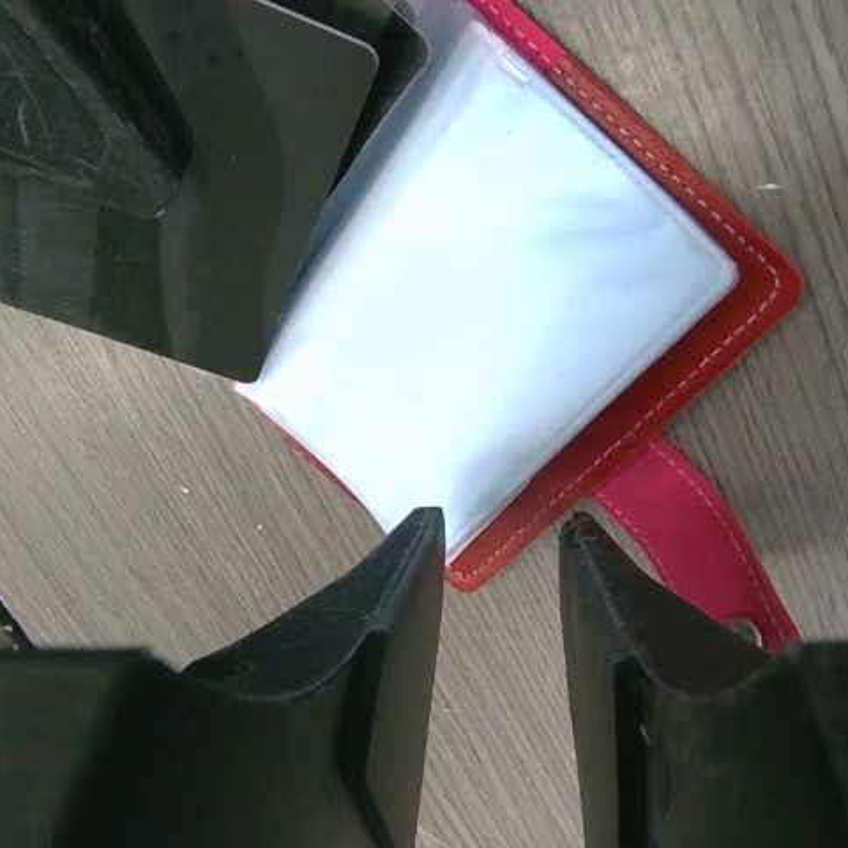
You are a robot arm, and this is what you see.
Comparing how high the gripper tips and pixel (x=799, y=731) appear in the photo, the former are higher.
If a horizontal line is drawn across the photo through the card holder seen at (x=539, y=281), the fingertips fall below it.
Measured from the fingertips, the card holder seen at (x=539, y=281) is 4.8 centimetres away.
